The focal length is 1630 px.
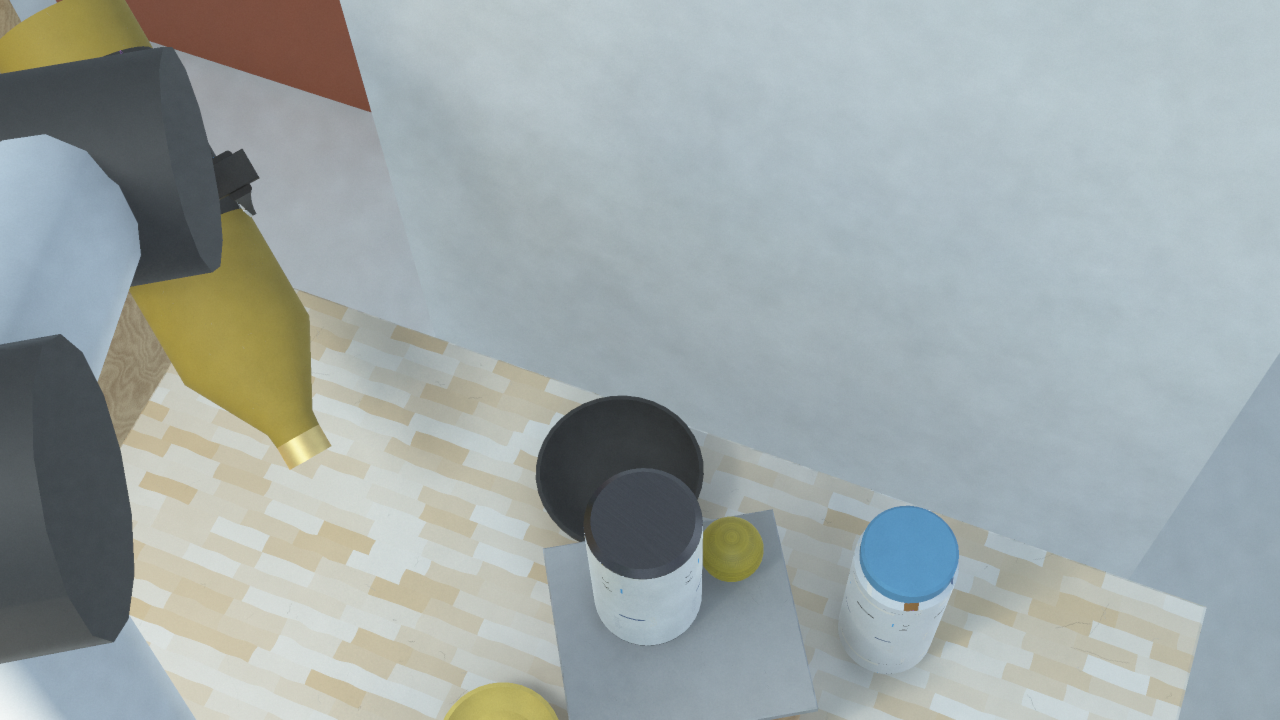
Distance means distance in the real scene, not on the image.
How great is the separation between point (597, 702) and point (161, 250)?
0.425m

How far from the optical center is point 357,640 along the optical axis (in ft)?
3.633

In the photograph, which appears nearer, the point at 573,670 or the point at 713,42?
the point at 573,670

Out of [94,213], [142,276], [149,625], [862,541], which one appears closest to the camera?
[94,213]

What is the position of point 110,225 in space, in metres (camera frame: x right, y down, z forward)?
(-0.207, -0.053, 0.636)

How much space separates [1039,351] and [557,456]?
44.4 centimetres

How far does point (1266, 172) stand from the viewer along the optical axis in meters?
1.060

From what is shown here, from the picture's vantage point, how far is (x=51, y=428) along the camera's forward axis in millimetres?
491

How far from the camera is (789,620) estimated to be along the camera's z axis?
0.992 m

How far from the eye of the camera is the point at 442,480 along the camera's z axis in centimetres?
116.2

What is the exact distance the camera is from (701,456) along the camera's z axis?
1.127 metres

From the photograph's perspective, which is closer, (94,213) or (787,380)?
(94,213)

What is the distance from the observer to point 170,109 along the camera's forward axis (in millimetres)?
676

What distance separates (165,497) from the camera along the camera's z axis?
3.812 feet

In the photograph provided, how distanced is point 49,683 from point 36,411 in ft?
0.382

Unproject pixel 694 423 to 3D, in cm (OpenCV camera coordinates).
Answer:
(5.8, 6.8, 172.8)

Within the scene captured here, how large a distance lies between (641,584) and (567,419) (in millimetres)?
272
